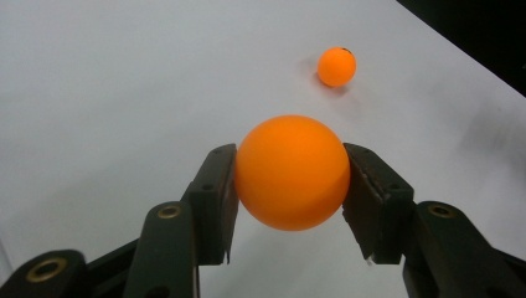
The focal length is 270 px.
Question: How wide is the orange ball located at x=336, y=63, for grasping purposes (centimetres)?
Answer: It measures about 3.7 cm.

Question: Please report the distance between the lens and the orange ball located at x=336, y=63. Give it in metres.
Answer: It's 0.269 m away.

